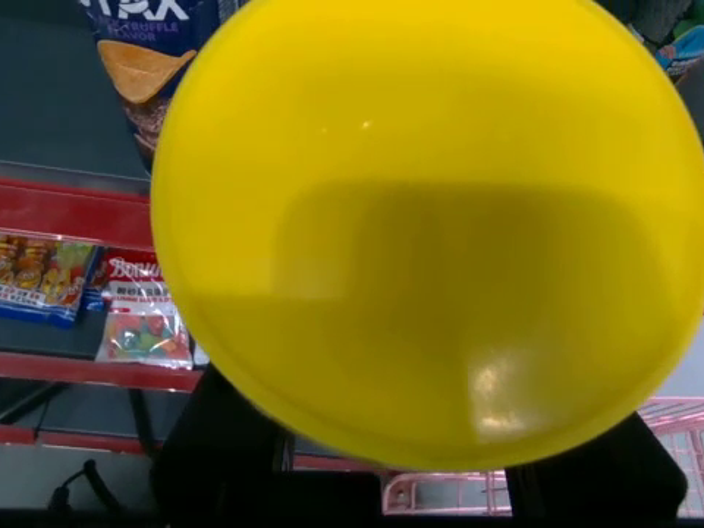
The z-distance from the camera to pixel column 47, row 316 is 25.8 inches.
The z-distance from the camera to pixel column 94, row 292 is 27.0 inches.
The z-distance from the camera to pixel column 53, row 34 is 14.3 inches.
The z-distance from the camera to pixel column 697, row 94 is 17.7 inches.
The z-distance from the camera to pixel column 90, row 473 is 39.3 inches.
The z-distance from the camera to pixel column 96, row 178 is 12.1 inches.
